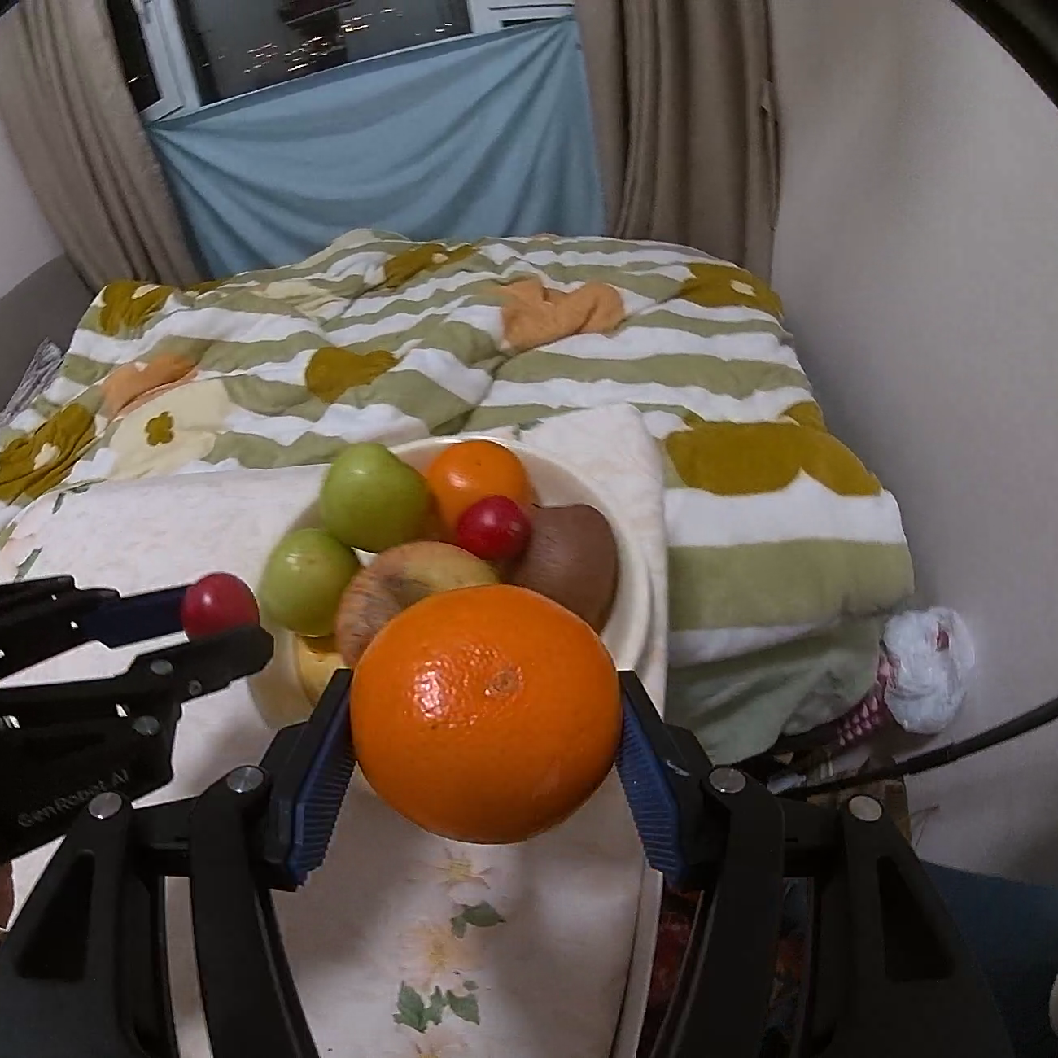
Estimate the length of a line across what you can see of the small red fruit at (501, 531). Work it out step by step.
Actual size ~ 3.1 cm
Endpoints: (466, 510), (525, 547)
Size in the image = sqrt((525 - 466)**2 + (547 - 510)**2) = 70 px
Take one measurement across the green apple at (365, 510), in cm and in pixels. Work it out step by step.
Actual size ~ 4.8 cm
Endpoints: (342, 542), (402, 462)
Size in the image = sqrt((402 - 342)**2 + (542 - 462)**2) = 100 px
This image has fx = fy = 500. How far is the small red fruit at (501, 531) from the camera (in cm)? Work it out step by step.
Depth = focal length * actual size / size in the image = 500 * 3.1 / 70 = 22.1 cm
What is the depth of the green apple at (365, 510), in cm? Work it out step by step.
Depth = focal length * actual size / size in the image = 500 * 4.8 / 100 = 24.0 cm
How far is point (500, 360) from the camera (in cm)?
72.1
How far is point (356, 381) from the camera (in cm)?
69.0
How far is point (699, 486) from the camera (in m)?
0.429
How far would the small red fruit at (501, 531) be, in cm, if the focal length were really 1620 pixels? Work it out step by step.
Depth = focal length * actual size / size in the image = 1620 * 3.1 / 70 = 71.7 cm
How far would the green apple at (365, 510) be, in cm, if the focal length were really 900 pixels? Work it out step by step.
Depth = focal length * actual size / size in the image = 900 * 4.8 / 100 = 43.2 cm
